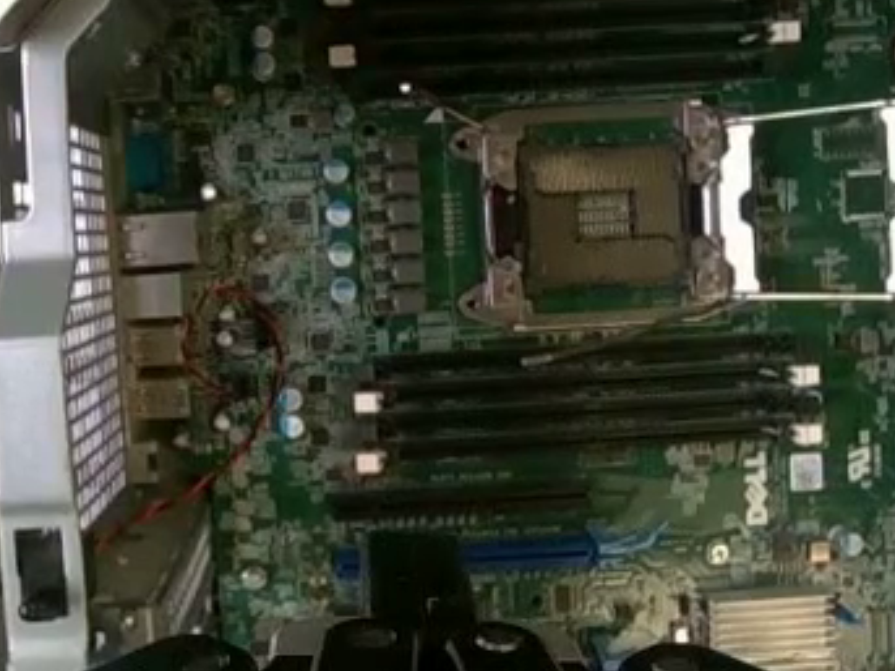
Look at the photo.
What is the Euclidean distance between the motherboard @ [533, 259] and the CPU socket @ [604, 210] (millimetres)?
Roughly 30 millimetres

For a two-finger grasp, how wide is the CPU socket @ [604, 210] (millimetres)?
Roughly 80 millimetres

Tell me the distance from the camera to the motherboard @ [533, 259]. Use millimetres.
Roughly 354 millimetres

